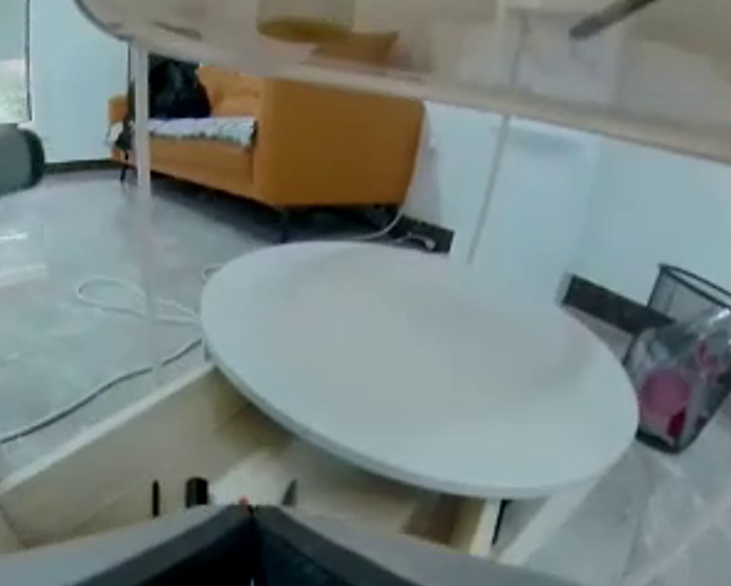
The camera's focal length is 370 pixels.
Input: Depth ordering question: point [205, 109] in front of point [417, 355] relative to the camera? (Y/N)
Output: N
Input: Looking at this photo, what's the depth of point [94, 249]?
Output: 36 in
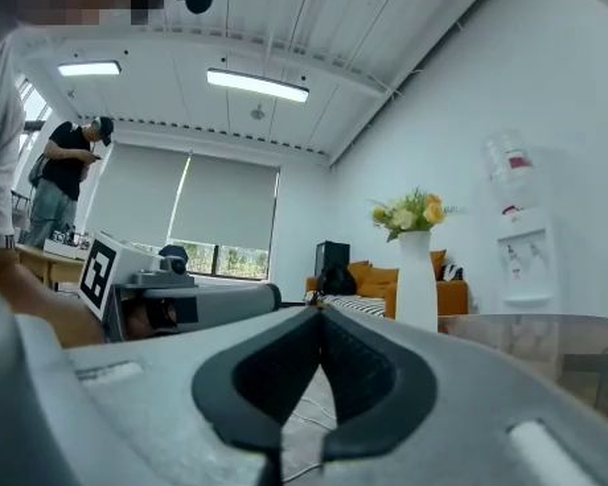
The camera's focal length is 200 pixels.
Input: Depth ordering question: point [265, 123] in front of point [385, 266] relative to the camera? (Y/N)
Output: N
Input: Looking at this photo, what's the depth of point [276, 34]?
Output: 57 in
